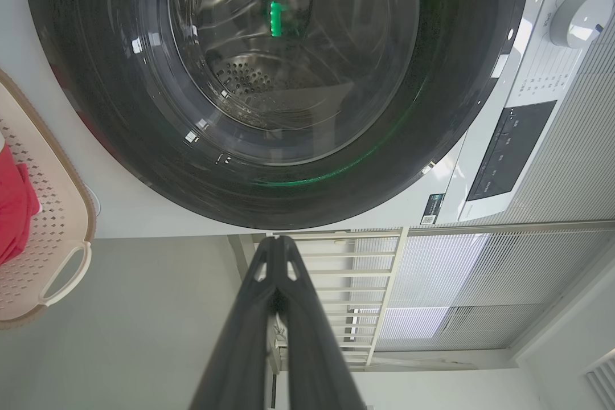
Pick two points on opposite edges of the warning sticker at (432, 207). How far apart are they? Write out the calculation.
Physical size ≈ 4.8 cm
Opposite edges: (427, 223), (437, 193)
Apparent size = √((437 - 427)² + (223 - 193)²) = 32 px
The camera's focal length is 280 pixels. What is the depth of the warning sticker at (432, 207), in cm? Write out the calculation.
Depth = focal length × physical size / apparent size = 280 × 4.8 / 32 = 42.0 cm
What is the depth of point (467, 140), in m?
0.341
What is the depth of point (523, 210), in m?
1.610
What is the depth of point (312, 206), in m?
0.407
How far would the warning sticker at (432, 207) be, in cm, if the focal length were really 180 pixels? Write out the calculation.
Depth = focal length × physical size / apparent size = 180 × 4.8 / 32 = 27.0 cm
